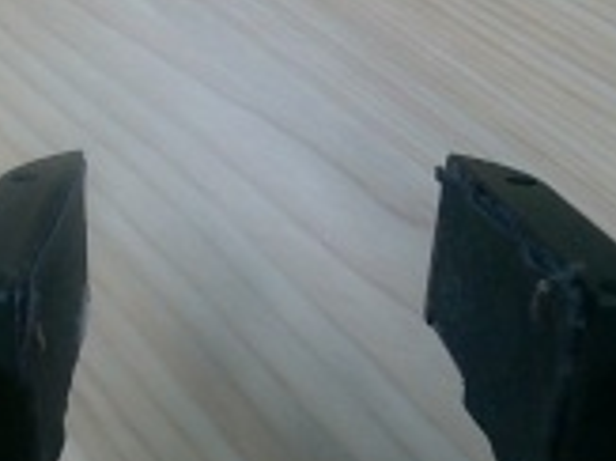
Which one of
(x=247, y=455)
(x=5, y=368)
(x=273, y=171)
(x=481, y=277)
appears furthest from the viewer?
(x=273, y=171)

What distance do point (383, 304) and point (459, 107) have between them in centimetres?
4.9

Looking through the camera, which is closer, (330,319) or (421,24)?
(330,319)

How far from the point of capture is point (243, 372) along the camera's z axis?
156 mm

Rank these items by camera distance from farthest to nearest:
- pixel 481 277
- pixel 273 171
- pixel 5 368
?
pixel 273 171 > pixel 481 277 > pixel 5 368

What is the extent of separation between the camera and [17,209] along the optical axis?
85 mm

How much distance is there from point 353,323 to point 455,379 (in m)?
0.021

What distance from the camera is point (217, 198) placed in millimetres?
171

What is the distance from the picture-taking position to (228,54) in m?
0.186

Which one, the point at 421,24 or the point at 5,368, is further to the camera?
the point at 421,24

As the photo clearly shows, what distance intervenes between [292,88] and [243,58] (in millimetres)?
14

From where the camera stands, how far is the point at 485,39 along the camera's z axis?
19.2 centimetres

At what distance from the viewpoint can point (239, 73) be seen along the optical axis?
18.4 cm

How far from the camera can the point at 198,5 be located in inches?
7.54

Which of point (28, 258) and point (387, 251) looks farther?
point (387, 251)

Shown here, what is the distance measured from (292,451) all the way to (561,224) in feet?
0.262

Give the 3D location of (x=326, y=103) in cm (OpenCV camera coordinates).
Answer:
(0.4, -2.8, 18.2)

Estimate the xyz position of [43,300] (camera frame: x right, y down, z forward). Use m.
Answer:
(-0.026, 0.007, 0.078)

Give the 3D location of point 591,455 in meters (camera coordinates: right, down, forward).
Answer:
(0.025, 0.020, 0.081)

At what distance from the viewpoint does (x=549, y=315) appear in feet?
0.265

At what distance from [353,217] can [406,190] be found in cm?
1.3

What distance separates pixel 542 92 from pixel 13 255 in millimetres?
139

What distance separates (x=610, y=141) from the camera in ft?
0.597
